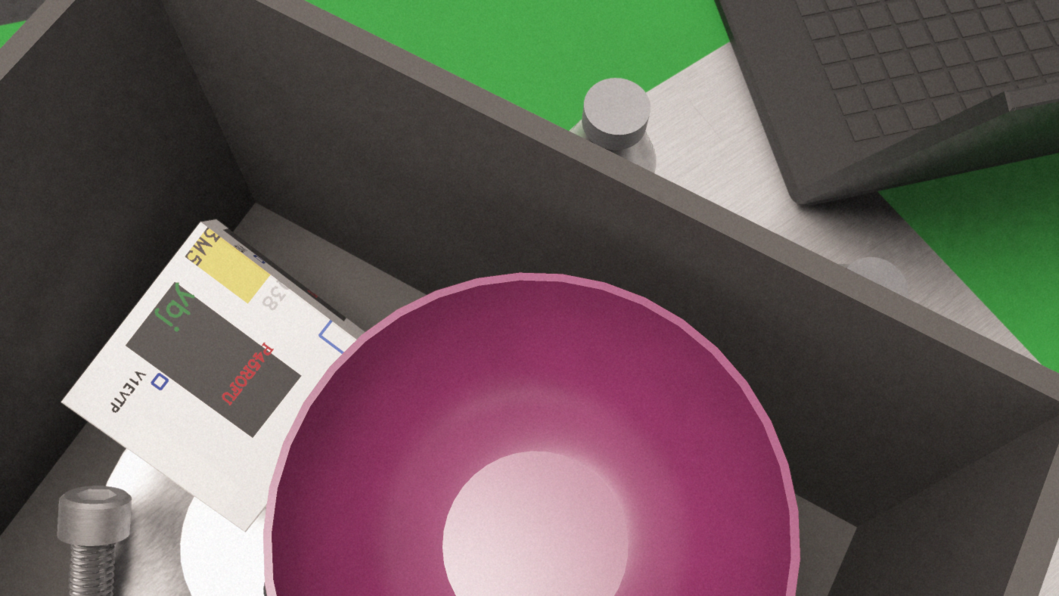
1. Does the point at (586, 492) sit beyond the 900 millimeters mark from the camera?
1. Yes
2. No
2. No
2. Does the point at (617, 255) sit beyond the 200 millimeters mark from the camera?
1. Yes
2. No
1. Yes
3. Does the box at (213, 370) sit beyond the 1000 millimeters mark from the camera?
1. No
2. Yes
1. No
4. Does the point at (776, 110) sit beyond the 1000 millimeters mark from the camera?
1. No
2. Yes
1. No
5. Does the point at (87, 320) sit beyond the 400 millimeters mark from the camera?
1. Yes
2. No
1. Yes
